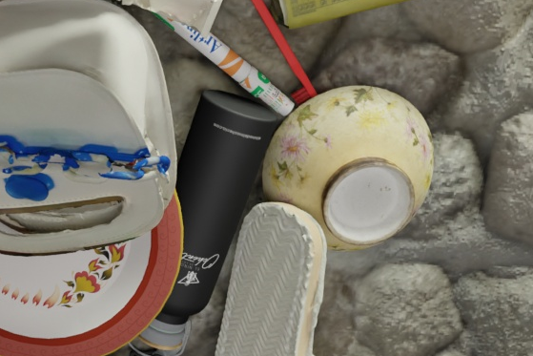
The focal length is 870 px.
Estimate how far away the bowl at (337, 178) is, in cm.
68.7
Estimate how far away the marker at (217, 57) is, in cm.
66.6
